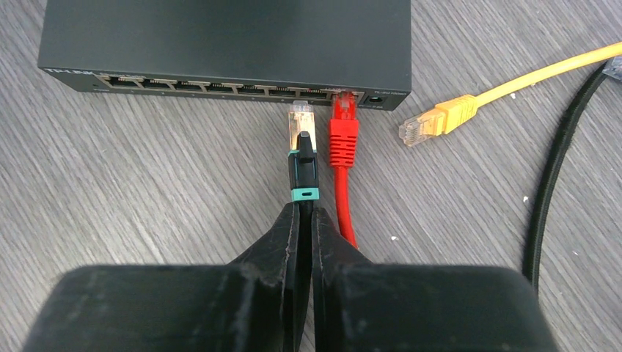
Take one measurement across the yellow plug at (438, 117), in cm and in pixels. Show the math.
Physical span: about 1.4 cm
Opposite edges: (433, 108), (446, 133)
Span in pixels = sqrt((446 - 433)^2 + (133 - 108)^2) = 28 px
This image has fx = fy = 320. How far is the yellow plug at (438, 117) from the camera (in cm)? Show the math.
Depth = focal length * physical span / span in pixels = 320 * 1.4 / 28 = 16.0 cm
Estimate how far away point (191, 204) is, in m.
0.151
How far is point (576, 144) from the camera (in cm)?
16.9
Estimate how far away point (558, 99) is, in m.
0.172
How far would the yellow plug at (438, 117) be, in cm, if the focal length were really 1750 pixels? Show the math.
Depth = focal length * physical span / span in pixels = 1750 * 1.4 / 28 = 87.5 cm
